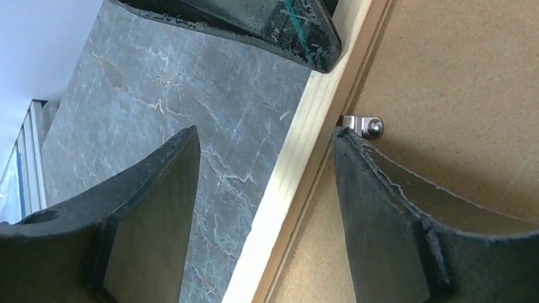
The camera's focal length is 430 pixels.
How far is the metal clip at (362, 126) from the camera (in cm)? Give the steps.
Actual span ≈ 1.5 cm
Opposite edges: (342, 125), (383, 128)
Span in pixels = sqrt((383 - 342)^2 + (128 - 125)^2) = 41 px
Distance = focal length * actual span / span in pixels = 430 * 1.5 / 41 = 15.7 cm
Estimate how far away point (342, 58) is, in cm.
14.8
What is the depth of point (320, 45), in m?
0.145
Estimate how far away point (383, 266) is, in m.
0.088
